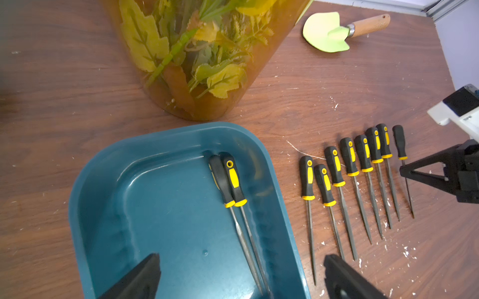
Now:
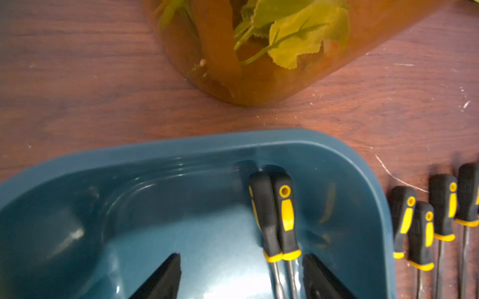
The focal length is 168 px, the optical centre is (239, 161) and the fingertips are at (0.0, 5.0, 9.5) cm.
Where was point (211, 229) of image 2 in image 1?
[189, 195]
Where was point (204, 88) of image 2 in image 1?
[175, 114]
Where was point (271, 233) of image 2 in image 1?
[225, 188]
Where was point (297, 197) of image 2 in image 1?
[239, 168]
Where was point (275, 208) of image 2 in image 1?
[225, 174]
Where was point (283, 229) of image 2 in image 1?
[232, 186]
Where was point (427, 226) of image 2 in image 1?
[324, 177]
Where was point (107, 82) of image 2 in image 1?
[117, 117]
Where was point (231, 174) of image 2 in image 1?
[199, 159]
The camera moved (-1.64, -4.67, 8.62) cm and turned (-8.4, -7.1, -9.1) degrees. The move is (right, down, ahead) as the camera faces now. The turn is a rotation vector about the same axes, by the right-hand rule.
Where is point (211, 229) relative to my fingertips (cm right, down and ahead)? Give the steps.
Match in image 1: (189, 195)
Lens distortion: small
With the camera's turn undone = (189, 195) rotated by (8.4, 7.1, 9.1) degrees = (209, 163)
Disparity in y = 163 - 229 = -66 px
Pixels from centre = 163 - 161 = 2 px
Depth = (focal length * move down - pixels from centre * move ahead) / disparity = (168 * (-4.67) - 2 * 8.62) / (-66) = (-784.56 - 17.24) / (-66) = -801.8 / (-66) = 12.1 cm
Right of the camera ≈ -2.1 cm
Down from the camera ≈ 4.6 cm
From the fingertips = (right, down, depth) - fingertips = (-2.1, 4.6, 12.1) - (0.0, 5.0, 9.5) = (-2.1, -0.4, 2.6) cm
If I closed now, would that point be between the fingertips? no
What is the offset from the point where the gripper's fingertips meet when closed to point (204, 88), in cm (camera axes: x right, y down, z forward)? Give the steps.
Match in image 1: (175, 114)
Lens distortion: small
With the camera's turn undone = (175, 114) rotated by (8.4, 7.1, 9.1) degrees = (205, 80)
Disparity in y = 80 - 88 = -8 px, too small to triangulate
Estimated depth ≈ 11.9 cm
Right of the camera ≈ -2.5 cm
Down from the camera ≈ -4.8 cm
From the fingertips = (right, down, depth) - fingertips = (-2.5, -4.8, 11.9) - (0.0, 5.0, 9.5) = (-2.5, -9.8, 2.4) cm
If I closed now, would that point be between the fingertips? no
